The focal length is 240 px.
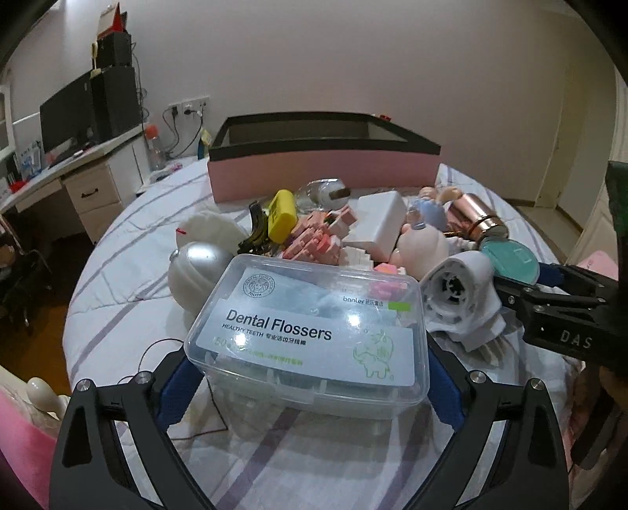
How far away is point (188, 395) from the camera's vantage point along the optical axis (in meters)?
0.078

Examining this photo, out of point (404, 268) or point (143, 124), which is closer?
point (404, 268)

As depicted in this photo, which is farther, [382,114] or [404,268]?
[382,114]

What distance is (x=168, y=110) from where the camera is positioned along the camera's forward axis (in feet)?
3.230

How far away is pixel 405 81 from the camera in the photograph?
1.108m

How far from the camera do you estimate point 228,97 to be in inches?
41.00

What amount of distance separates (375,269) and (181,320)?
0.122m

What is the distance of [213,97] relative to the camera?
1021mm

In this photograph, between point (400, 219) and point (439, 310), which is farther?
point (400, 219)

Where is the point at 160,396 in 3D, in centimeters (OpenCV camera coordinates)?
(-4.9, 4.6, 6.0)

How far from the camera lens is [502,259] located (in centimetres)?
13.2

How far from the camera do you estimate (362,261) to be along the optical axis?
0.460 ft

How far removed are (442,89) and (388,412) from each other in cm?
182.8

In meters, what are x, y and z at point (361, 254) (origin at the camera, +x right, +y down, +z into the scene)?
(0.032, -0.003, 0.145)

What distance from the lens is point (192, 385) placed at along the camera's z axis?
0.082 m

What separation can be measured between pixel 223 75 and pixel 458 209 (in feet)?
4.360

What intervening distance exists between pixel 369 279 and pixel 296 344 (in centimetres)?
4.1

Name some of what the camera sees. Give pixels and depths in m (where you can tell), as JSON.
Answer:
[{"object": "silver ball", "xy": [196, 271], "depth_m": 0.115}, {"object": "dental flosser box", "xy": [305, 329], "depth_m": 0.083}, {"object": "pink box", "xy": [322, 173]}]
